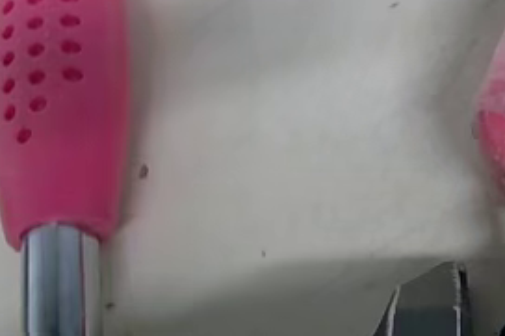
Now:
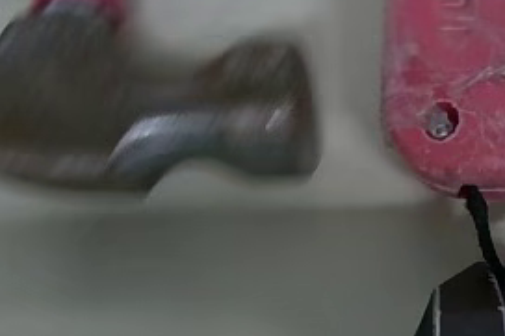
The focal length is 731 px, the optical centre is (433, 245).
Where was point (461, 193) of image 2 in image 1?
on the gripper
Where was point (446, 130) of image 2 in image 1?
moved
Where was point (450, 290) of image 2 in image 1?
on the gripper
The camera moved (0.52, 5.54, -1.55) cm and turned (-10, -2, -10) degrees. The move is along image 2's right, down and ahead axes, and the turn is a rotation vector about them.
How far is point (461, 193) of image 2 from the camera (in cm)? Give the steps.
In image 1: it moves with the camera, so can't triangulate
Depth by eye ≈ 8.9 cm
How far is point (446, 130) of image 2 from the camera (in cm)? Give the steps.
In image 1: it moved, so can't triangulate
Depth by eye ≈ 8.5 cm
